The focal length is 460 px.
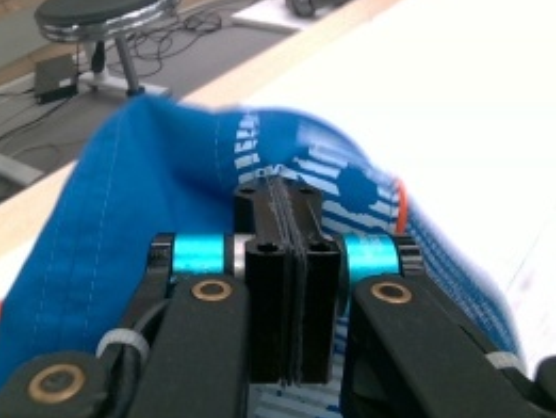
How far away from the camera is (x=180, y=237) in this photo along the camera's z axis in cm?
9.0

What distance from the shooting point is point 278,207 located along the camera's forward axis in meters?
0.101

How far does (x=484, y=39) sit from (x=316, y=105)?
158mm

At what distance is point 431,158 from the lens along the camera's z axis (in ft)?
0.873

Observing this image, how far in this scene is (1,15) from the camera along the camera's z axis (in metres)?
1.456

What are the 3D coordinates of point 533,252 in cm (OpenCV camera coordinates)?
(10.8, 1.8, 21.0)

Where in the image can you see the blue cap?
(128, 218)

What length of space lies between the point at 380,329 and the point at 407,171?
0.205m

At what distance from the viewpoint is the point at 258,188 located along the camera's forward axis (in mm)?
116

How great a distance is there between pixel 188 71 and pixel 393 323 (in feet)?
6.654

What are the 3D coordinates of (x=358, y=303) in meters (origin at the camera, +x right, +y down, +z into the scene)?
(0.012, 0.014, 0.072)

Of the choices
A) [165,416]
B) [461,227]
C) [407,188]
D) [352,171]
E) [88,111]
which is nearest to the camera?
[165,416]

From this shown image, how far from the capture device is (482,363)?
5.9 centimetres

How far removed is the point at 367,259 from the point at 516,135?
0.227 meters

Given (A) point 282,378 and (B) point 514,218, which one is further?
(B) point 514,218

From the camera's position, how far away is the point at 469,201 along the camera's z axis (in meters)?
0.237

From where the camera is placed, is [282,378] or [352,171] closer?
[282,378]

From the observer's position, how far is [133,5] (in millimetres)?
889
